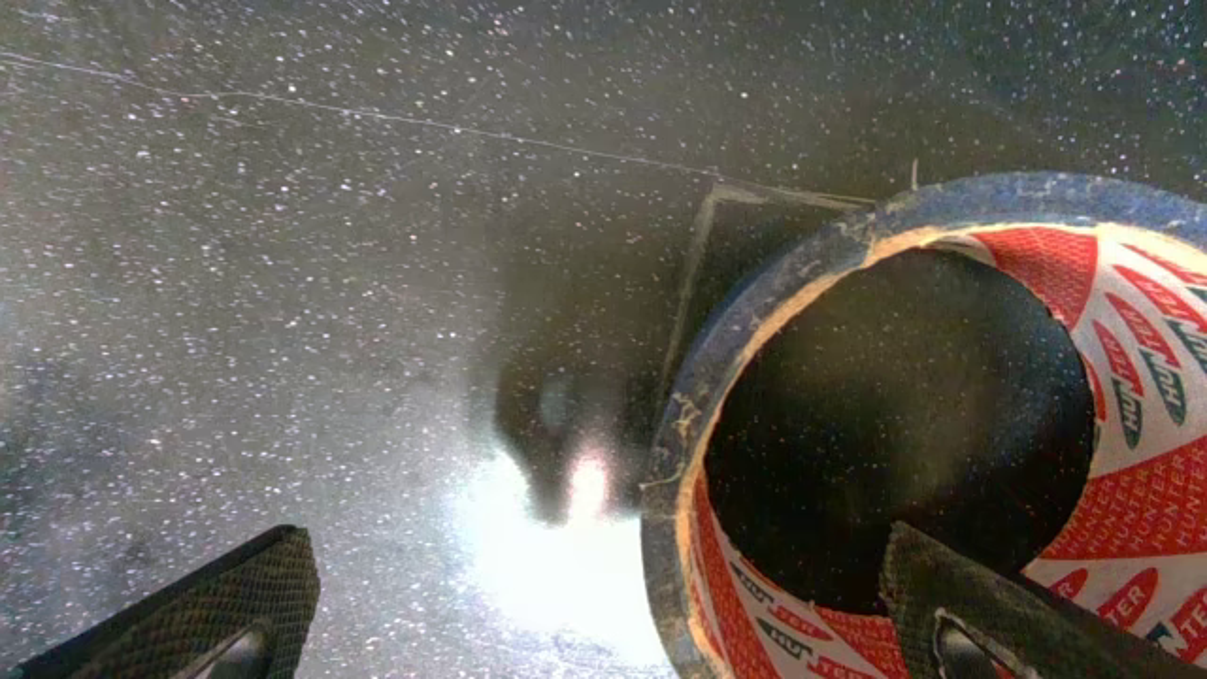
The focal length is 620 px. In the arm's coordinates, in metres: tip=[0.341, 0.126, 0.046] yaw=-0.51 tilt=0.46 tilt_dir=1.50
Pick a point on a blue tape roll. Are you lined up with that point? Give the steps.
Blue tape roll: at (734, 353)
Spot straight below the gripper: (640, 467)
Error right in the image ≈ 0.021 m
Error up in the image ≈ 0.031 m
Image right, in the arm's axes = (cos(yaw), sin(yaw)) = (cos(-0.51), sin(-0.51)) = (0.873, -0.488)
Image up, in the arm's axes = (-sin(yaw), cos(yaw)) = (0.488, 0.873)
Move = error right × image right + error up × image up = 0.021 × (0.873, -0.488) + 0.031 × (0.488, 0.873) = (0.033, 0.017) m
New position = tip + move = (0.341, 0.126) + (0.033, 0.017) = (0.374, 0.143) m
Distance to move = √(0.033² + 0.017²) = 0.037 m
Lined up (within 0.02 m)? 0.037 ≥ 0.02, so no
